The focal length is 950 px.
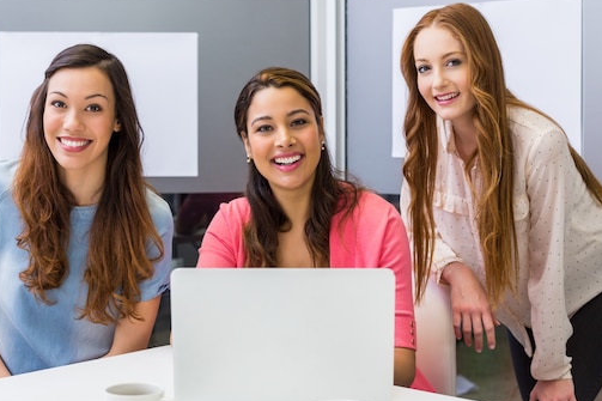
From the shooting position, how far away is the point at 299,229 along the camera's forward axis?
2.06 m

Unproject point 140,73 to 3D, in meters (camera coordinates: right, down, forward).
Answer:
(-0.51, -0.40, 3.01)

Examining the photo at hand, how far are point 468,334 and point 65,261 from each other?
909 mm

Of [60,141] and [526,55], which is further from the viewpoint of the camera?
[526,55]

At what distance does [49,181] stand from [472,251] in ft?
3.33

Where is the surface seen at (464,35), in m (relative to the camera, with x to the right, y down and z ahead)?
(0.38, -0.38, 2.21)

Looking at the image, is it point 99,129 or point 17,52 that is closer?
point 99,129

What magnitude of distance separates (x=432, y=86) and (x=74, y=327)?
0.99 m

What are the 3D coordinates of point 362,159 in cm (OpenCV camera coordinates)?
(20, -13, 310)

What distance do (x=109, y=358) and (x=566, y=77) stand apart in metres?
1.55

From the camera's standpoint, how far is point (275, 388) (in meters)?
1.38

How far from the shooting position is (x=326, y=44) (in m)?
3.15

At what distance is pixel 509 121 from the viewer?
219 centimetres

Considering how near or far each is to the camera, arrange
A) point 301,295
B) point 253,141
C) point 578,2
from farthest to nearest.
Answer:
point 578,2
point 253,141
point 301,295

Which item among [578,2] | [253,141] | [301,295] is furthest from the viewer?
[578,2]

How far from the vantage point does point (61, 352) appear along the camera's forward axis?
2.13 metres

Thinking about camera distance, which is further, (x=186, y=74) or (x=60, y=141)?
(x=186, y=74)

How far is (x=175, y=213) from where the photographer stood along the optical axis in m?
3.16

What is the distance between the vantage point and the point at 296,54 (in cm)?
311

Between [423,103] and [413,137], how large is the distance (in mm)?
87

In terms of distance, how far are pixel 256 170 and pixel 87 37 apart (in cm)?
114

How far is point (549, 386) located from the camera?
87.6 inches

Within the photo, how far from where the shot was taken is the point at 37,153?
2214 millimetres
